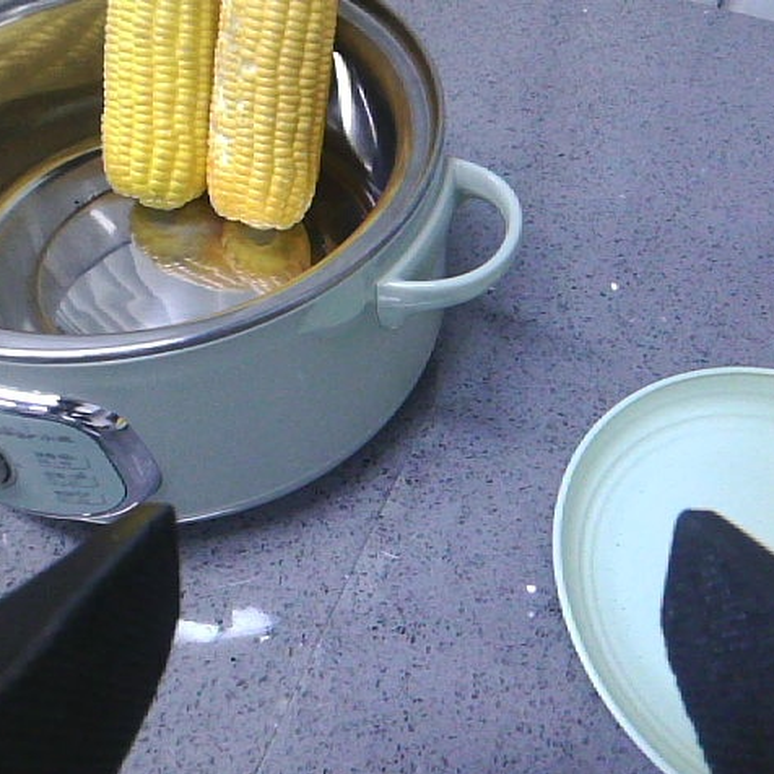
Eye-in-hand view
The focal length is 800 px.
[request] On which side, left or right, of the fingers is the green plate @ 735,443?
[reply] right
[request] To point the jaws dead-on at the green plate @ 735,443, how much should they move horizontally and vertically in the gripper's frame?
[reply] 14.2 centimeters right and 9.7 centimeters down
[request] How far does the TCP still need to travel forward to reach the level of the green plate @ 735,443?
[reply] approx. 23.2 centimeters
